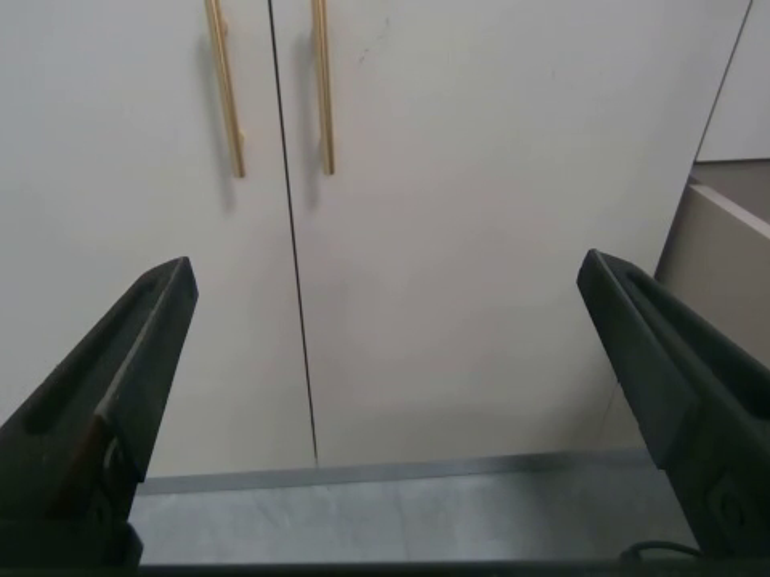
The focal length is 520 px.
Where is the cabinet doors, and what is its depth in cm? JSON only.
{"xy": [482, 242], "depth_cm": 55.4}
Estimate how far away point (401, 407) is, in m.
0.702
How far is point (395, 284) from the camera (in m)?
0.575
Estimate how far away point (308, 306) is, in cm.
58.2
